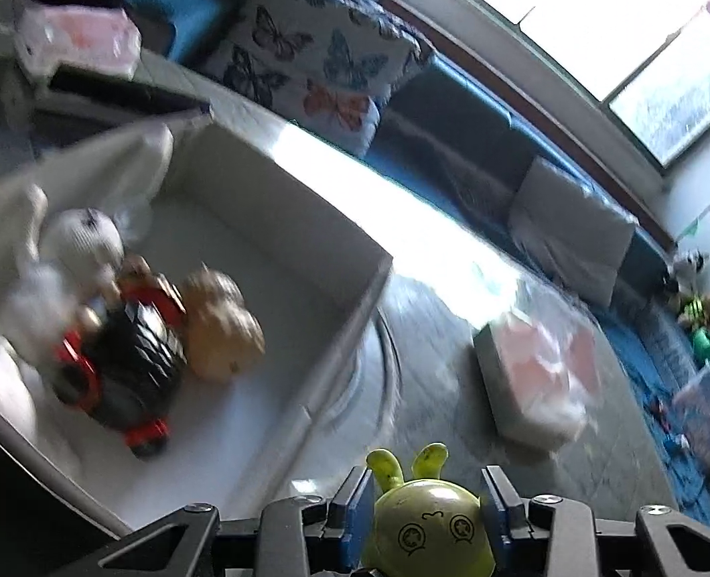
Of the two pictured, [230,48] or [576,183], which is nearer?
[230,48]

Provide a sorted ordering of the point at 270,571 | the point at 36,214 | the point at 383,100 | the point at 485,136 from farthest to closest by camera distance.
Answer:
the point at 485,136 → the point at 383,100 → the point at 36,214 → the point at 270,571

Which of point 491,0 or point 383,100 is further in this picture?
point 491,0

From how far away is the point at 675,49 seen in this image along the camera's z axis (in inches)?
90.73

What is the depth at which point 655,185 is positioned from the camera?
8.702 ft

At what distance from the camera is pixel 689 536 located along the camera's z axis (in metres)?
0.07

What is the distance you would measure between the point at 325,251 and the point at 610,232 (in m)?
1.91

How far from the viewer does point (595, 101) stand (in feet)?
8.27

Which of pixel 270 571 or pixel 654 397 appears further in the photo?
pixel 654 397

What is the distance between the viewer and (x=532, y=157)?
1.93 m

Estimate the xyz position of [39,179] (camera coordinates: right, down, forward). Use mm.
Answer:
(-164, -61, 217)

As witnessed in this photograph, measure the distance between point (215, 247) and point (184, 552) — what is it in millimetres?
310

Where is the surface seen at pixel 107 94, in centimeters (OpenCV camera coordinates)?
(-22.2, -17.6, 38.1)

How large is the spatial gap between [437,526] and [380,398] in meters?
0.23

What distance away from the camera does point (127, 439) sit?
0.21 meters

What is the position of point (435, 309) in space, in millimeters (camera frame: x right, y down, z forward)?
(80, 20, 492)

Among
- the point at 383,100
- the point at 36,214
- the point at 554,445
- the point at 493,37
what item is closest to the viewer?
the point at 36,214

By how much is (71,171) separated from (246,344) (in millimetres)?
142

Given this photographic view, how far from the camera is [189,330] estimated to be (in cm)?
26.0

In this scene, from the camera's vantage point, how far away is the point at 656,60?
2.37 m

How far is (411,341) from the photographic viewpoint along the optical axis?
0.43 meters

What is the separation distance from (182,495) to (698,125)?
11.288 feet

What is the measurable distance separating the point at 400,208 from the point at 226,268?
310mm
